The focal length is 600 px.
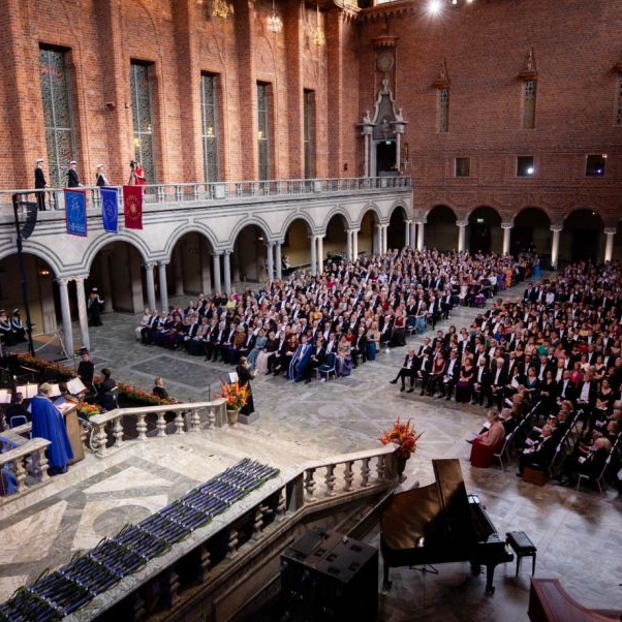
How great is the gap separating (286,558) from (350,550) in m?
0.74

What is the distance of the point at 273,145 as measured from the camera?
30886 mm

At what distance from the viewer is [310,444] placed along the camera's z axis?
11834mm

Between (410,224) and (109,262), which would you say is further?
(410,224)

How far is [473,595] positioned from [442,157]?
3121 centimetres

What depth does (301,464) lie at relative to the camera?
7959 millimetres

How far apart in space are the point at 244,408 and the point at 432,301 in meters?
10.5

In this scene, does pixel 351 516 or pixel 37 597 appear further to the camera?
pixel 351 516

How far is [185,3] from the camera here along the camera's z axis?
2428 centimetres

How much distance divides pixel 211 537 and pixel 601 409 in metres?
8.65

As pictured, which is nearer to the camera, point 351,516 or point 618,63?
point 351,516

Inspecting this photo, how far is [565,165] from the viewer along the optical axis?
3172 centimetres

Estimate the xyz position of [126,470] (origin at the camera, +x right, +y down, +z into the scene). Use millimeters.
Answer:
(-2584, 2234, 8404)

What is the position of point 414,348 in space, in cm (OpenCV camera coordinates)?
(332, 120, 1912)

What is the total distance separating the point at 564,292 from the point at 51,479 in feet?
65.2

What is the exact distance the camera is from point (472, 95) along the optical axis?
33458 millimetres

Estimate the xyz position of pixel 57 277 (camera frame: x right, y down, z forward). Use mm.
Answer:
(-7912, -1053, 18592)

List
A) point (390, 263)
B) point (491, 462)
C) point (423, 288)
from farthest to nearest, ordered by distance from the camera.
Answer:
point (390, 263) > point (423, 288) > point (491, 462)

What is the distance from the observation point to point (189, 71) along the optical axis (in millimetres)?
24966

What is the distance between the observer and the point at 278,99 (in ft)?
101

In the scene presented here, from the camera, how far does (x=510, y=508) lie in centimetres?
943

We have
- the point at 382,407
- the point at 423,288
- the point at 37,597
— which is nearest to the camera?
the point at 37,597

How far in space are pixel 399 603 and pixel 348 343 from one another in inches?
383
